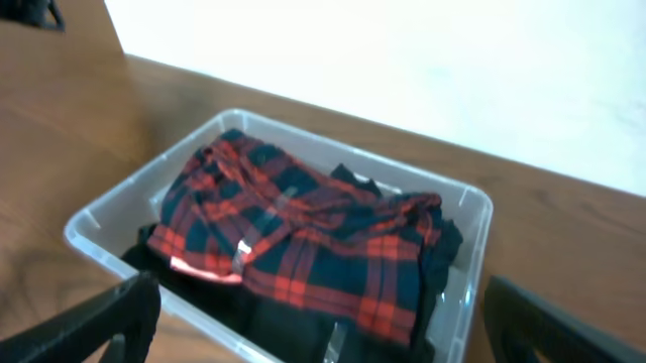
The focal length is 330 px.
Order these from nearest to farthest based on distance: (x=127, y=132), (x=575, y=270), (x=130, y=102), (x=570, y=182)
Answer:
(x=575, y=270) < (x=570, y=182) < (x=127, y=132) < (x=130, y=102)

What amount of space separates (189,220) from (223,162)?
8.7 centimetres

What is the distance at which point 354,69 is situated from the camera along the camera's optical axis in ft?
2.191

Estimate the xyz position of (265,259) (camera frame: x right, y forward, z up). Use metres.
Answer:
(-0.050, 0.303, -0.074)

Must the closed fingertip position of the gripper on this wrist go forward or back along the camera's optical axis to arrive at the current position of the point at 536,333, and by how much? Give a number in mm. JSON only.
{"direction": "back", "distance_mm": 22}

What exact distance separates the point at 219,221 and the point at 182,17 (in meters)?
0.683

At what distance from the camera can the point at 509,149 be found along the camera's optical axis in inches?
24.50

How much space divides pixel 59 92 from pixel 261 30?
0.526m

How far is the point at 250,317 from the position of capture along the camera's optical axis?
0.327 meters

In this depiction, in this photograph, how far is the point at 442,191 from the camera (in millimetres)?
394

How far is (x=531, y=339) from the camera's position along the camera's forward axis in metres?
0.075

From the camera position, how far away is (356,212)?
0.347m

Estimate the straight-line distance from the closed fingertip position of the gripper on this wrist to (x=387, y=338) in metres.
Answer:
0.215

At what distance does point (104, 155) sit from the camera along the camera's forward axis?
61.4 centimetres

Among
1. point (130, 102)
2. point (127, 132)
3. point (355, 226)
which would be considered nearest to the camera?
point (355, 226)

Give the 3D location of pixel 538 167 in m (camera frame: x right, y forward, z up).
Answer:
(0.417, 0.620, 0.023)

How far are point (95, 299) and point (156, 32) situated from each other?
0.973 m

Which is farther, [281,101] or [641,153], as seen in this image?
[281,101]

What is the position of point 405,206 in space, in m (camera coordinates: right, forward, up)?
(0.089, 0.344, -0.027)

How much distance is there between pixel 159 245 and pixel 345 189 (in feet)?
0.680

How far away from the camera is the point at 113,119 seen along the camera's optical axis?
708mm

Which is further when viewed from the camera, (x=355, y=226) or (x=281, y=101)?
(x=281, y=101)

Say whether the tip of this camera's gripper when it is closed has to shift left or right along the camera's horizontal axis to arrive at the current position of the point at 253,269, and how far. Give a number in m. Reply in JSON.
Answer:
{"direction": "left", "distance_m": 0.061}

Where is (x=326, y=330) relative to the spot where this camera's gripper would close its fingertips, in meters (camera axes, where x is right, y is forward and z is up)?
(0.006, 0.215, -0.108)

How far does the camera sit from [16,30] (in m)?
0.742

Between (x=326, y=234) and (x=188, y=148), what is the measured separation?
0.232m

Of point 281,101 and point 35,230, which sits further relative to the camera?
point 281,101
